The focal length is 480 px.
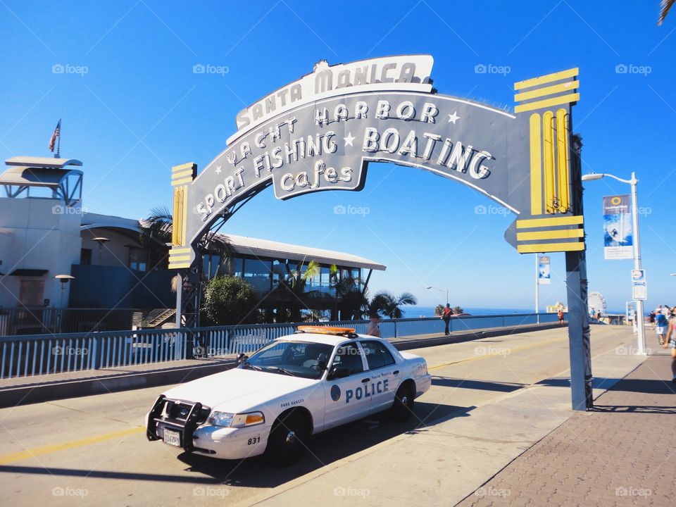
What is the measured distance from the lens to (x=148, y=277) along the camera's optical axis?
81.9 feet

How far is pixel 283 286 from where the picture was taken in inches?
1081

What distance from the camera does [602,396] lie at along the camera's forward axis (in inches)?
401

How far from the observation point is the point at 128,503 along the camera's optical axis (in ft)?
15.5

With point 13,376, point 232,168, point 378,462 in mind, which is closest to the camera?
point 378,462

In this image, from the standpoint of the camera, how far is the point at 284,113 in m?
14.1

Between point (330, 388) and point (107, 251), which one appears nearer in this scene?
point (330, 388)

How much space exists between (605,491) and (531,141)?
7.02 meters

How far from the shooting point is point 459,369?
582 inches

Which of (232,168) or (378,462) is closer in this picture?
(378,462)

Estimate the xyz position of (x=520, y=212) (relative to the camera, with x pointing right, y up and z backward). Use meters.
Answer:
(3.78, 0.85, -9.92)

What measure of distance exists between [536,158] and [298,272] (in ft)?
61.5

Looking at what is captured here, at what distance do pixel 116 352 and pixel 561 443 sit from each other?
10192 mm

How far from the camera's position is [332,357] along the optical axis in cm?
679

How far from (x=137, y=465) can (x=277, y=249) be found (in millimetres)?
23861

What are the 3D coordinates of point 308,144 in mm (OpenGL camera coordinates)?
(-824, 3086, -13477)

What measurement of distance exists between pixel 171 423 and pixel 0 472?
79.4 inches

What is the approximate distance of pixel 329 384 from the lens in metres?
6.49

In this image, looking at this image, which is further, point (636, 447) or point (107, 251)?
point (107, 251)

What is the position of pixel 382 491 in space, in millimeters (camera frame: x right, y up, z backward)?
(445, -2370, -4754)

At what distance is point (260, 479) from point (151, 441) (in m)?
2.04

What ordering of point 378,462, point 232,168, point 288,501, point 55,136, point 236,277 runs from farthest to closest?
point 55,136 → point 236,277 → point 232,168 → point 378,462 → point 288,501

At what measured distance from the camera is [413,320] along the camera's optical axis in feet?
80.1
